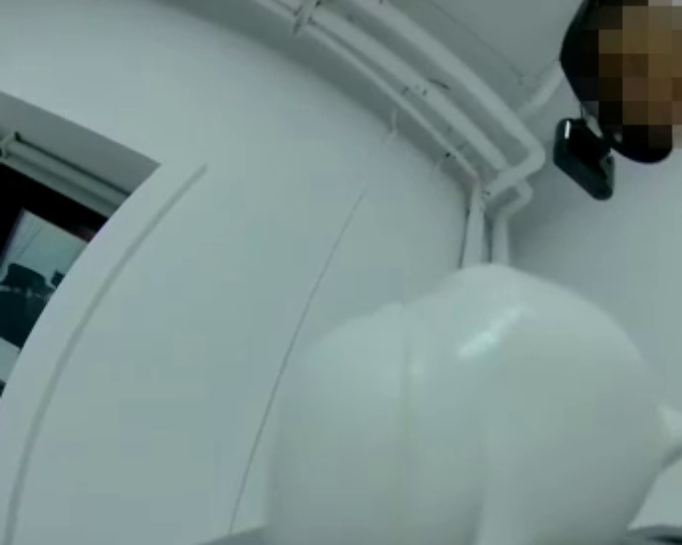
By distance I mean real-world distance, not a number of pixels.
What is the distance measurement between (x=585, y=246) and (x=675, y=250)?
0.40 metres

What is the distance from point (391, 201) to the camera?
1202mm

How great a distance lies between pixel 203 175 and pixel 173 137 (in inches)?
6.91

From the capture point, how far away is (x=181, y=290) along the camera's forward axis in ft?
2.32

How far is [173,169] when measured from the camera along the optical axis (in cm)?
84.8

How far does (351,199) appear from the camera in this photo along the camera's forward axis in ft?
3.63

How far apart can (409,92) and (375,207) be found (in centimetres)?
66.0

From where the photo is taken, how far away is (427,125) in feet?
4.55

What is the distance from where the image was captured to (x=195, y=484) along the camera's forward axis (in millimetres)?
508

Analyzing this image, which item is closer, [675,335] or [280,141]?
[675,335]

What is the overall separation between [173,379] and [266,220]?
495 mm

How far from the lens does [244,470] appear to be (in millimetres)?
561

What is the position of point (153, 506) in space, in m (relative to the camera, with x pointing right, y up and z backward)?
(-0.408, -0.425, -0.454)

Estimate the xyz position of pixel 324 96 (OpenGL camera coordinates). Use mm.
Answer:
(-97, 790, -1351)

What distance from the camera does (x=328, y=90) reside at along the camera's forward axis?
1.39m

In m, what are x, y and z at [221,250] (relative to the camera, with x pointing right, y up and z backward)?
(-0.309, 0.064, -0.799)

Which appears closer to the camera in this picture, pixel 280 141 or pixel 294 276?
pixel 294 276

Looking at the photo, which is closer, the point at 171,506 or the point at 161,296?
the point at 171,506

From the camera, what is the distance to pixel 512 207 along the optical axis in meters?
1.48

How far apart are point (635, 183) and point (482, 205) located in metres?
0.76

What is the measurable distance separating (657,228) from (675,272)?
250 millimetres

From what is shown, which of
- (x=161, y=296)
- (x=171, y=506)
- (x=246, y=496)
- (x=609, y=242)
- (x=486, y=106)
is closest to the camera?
(x=171, y=506)

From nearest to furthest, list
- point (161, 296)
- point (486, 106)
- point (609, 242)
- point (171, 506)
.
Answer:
point (171, 506), point (161, 296), point (609, 242), point (486, 106)
